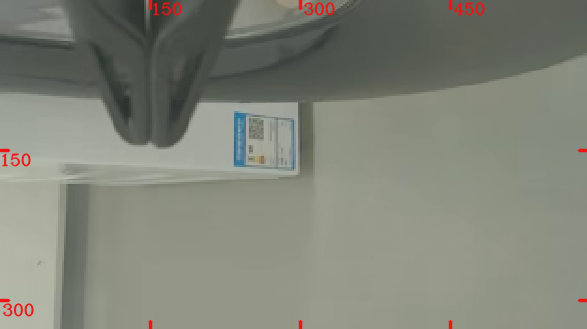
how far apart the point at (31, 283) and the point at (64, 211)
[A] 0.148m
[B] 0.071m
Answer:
A
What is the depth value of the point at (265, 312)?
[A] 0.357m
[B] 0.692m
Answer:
B
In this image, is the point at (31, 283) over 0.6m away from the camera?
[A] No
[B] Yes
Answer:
B
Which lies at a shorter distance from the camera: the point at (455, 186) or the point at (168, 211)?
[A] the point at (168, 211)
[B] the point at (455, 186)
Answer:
B
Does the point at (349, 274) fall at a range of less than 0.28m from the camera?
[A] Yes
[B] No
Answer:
B
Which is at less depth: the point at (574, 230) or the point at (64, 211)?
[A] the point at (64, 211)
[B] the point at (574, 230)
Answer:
B
